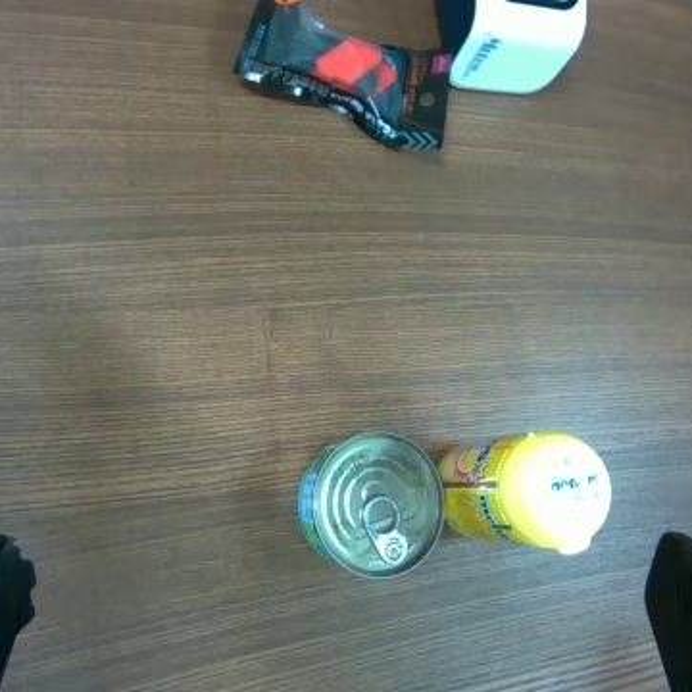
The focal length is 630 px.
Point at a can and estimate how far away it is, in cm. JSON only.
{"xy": [371, 487], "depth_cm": 32.6}
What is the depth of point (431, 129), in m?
0.419
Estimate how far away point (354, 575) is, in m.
0.348
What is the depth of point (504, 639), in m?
0.369
